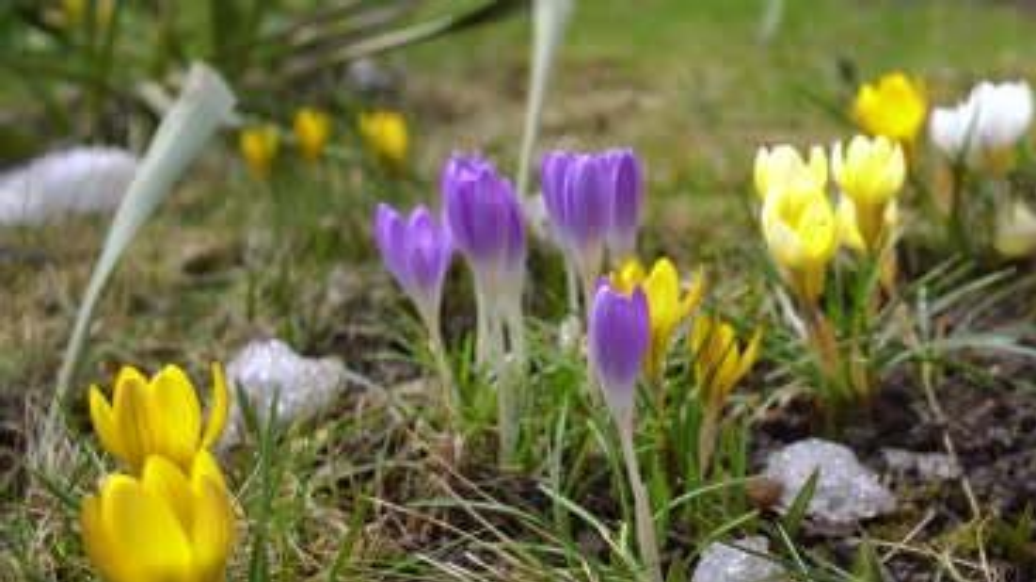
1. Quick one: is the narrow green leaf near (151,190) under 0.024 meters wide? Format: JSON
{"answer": true}
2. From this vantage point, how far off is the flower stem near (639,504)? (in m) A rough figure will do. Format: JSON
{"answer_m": 0.66}
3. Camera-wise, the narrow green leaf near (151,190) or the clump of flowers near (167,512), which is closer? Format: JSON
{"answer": "clump of flowers"}
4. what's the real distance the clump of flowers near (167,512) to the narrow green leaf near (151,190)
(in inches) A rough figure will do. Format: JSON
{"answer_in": 11}
